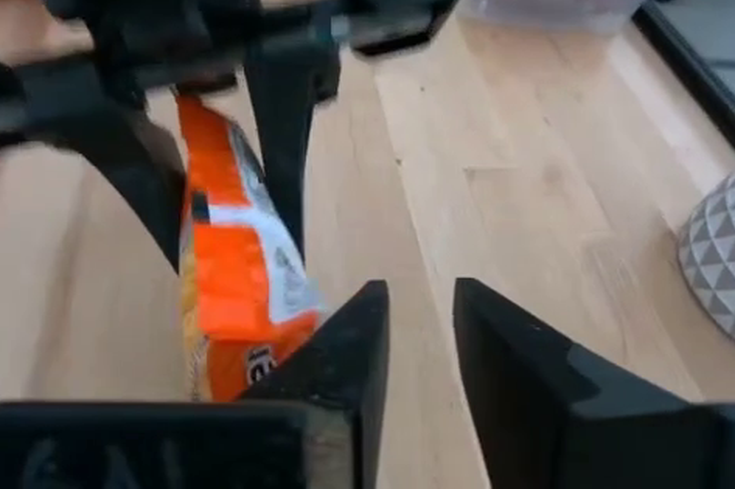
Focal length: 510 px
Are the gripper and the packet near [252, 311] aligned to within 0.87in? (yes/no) No
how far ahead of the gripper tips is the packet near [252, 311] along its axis Around 8mm
